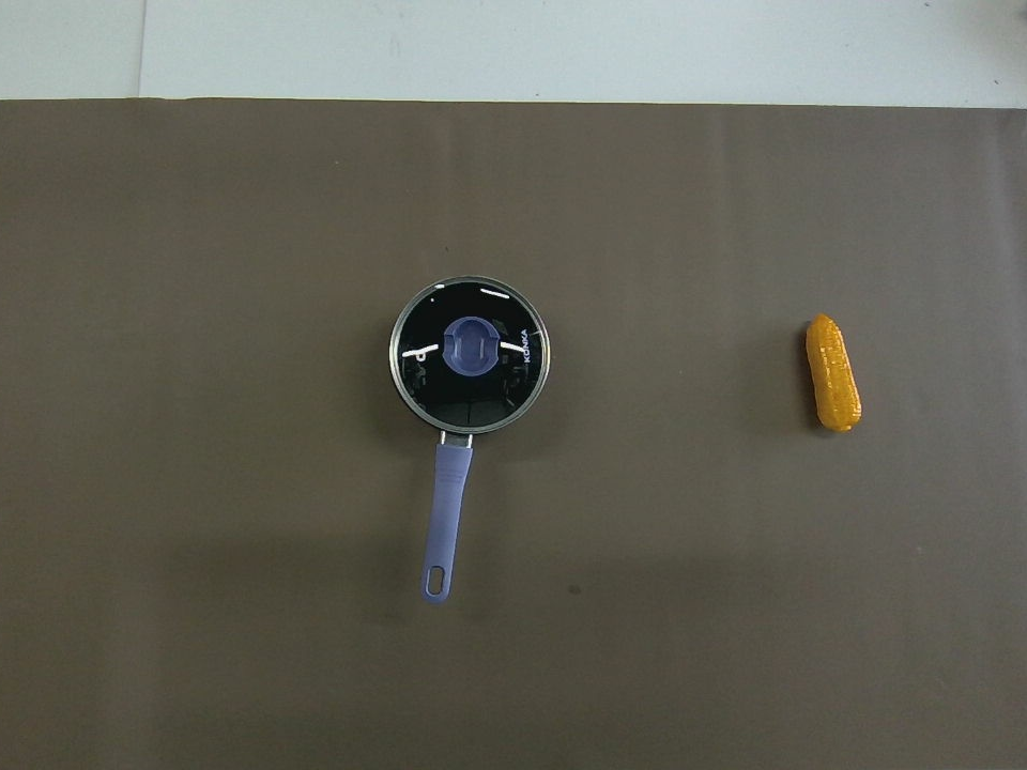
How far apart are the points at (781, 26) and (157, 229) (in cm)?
84.2
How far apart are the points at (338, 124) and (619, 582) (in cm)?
65.8
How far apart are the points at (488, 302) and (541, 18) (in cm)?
39.7
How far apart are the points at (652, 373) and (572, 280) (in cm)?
14.8
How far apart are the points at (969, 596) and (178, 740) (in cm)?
92.4
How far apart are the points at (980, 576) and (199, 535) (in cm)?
91.3
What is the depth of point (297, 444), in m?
0.870
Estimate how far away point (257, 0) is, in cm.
94.6
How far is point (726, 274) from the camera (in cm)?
89.9
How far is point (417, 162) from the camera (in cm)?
92.4
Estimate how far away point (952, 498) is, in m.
0.865
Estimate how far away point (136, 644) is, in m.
0.826
